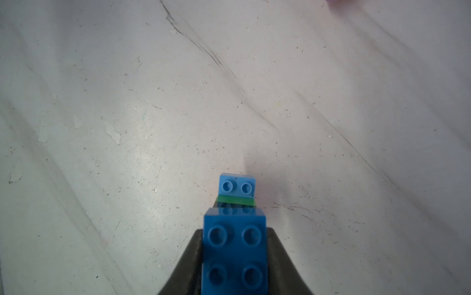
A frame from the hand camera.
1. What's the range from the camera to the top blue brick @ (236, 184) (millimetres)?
127 mm
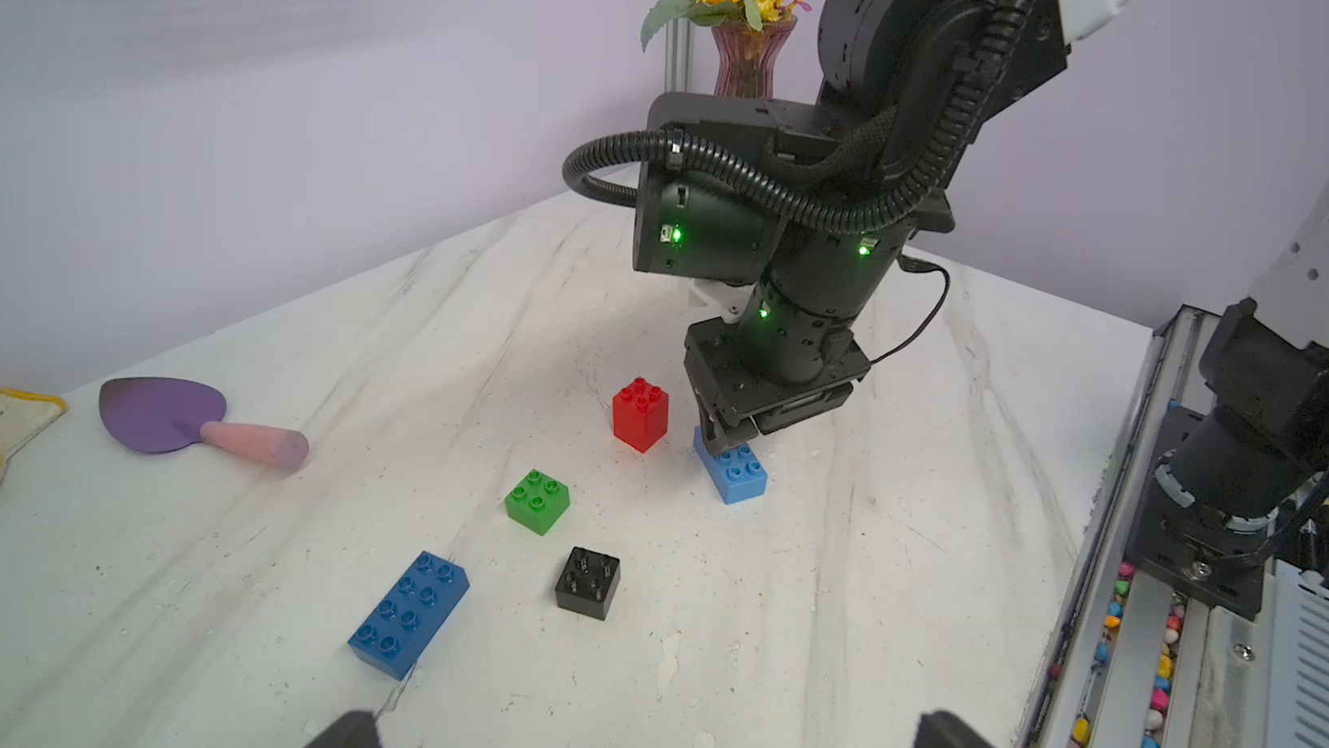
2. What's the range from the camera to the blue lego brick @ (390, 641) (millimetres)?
308 mm
